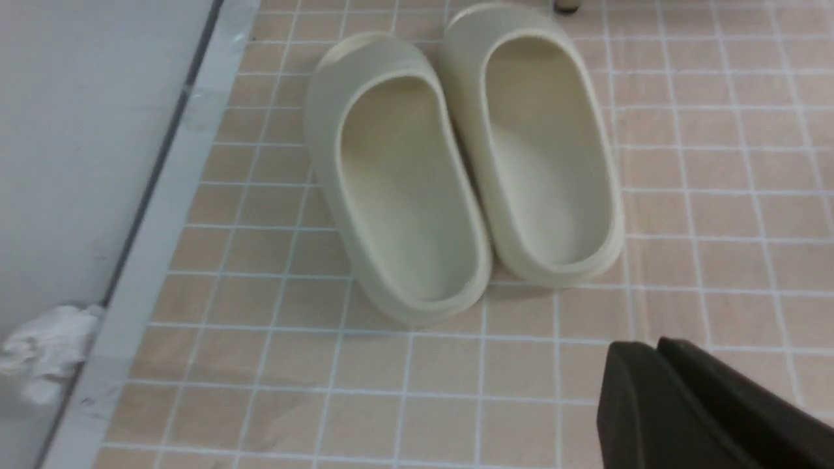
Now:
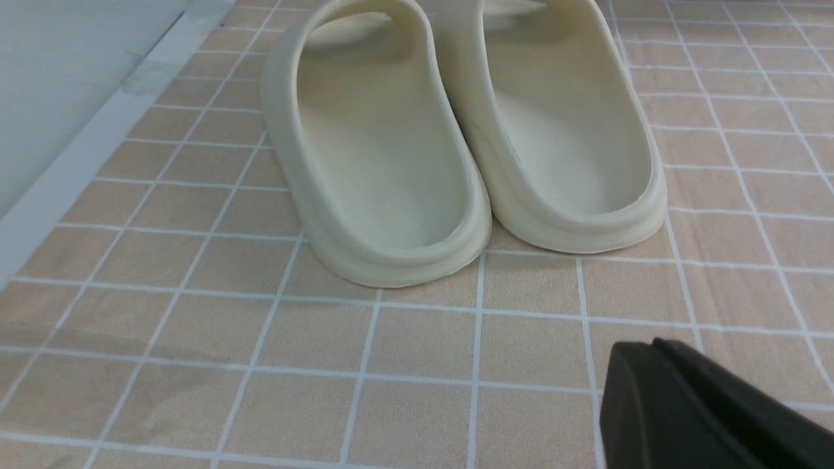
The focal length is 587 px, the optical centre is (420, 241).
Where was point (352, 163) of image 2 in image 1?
[381, 214]
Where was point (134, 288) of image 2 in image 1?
[238, 328]
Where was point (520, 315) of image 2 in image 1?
[512, 340]
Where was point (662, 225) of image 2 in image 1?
[619, 255]
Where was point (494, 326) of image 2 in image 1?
[493, 349]
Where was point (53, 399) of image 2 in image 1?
[206, 419]
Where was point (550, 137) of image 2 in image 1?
[535, 177]
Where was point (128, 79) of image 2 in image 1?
[181, 112]
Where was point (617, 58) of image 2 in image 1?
[589, 110]
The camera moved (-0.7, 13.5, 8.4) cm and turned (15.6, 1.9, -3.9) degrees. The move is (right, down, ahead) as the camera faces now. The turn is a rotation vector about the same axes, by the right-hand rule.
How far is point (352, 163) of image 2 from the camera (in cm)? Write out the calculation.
Match in image 1: (381, 214)
Lens distortion: small
Corrected for the turn = (381, 214) rotated by (-15.6, -1.9, 3.9) degrees = (357, 373)
Disparity in y = 373 - 163 = 210 px
Pixels from centre = 373 - 241 = 132 px
Depth = (focal length · move down - pixels from centre · move ahead) / disparity = (587 · 13.5 - 132 · 8.4) / 210 = (7924.5 - 1108.8) / 210 = 6815.7 / 210 = 32.5 cm
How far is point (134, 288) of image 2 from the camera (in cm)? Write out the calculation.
Match in image 1: (238, 328)
Lens distortion: small
Corrected for the turn = (238, 328) rotated by (-15.6, -1.9, 3.9) degrees = (189, 490)
Disparity in y = 490 - 288 = 202 px
Pixels from centre = 490 - 241 = 249 px
Depth = (focal length · move down - pixels from centre · move ahead) / disparity = (587 · 13.5 - 249 · 8.4) / 202 = (7924.5 - 2091.6) / 202 = 5832.9 / 202 = 28.9 cm
